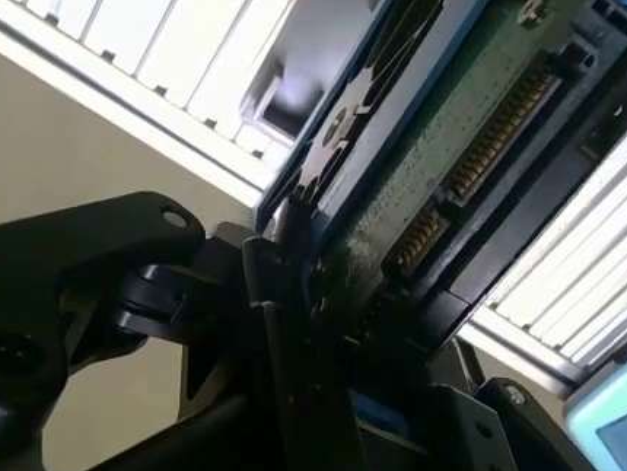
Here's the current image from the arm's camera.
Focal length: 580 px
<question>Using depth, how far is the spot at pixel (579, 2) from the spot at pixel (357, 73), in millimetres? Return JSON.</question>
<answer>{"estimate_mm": 92}</answer>
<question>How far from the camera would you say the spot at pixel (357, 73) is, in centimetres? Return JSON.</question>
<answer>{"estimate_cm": 18}</answer>
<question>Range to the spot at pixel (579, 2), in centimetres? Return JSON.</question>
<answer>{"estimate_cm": 9}</answer>
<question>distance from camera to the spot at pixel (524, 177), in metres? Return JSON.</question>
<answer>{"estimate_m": 0.10}</answer>
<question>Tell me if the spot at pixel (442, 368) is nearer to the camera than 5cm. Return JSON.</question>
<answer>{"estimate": false}</answer>
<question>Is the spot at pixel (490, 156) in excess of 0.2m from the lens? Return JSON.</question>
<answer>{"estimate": false}</answer>
